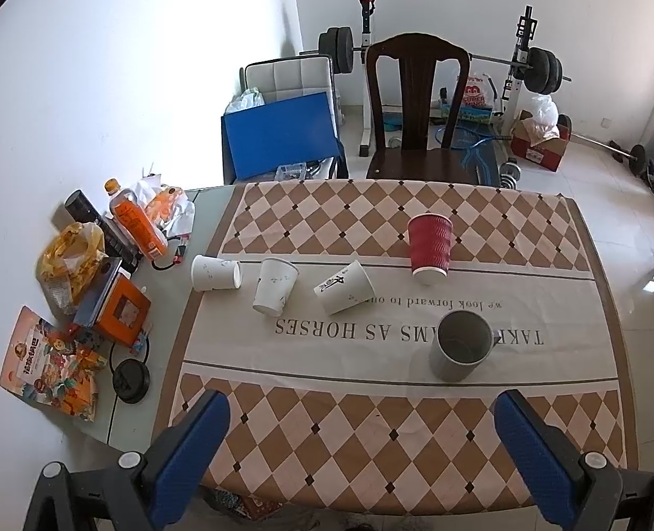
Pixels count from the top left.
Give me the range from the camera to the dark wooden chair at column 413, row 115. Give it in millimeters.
1267 millimeters

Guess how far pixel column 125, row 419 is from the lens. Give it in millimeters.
495 millimeters

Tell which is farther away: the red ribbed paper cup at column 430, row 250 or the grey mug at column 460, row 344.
The red ribbed paper cup

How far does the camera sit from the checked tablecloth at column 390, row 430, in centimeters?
44.1 centimeters

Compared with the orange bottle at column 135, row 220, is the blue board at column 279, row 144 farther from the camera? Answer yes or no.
Yes

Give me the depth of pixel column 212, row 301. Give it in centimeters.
62.9 centimeters

